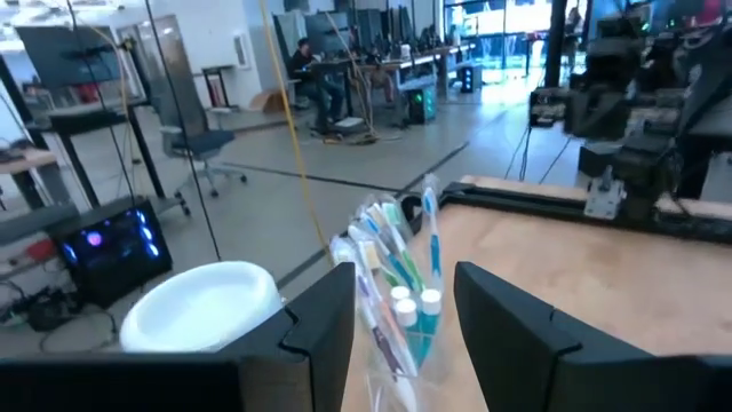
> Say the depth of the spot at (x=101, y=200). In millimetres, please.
Around 2701 mm.
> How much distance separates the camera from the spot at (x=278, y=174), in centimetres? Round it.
I'd estimate 379 cm.
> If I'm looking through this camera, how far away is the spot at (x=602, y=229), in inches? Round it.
Maybe 27 in.
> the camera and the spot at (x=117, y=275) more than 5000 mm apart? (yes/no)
no
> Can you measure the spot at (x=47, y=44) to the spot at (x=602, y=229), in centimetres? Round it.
About 303 cm.
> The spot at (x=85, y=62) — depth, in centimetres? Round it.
The spot at (x=85, y=62) sits about 239 cm away.
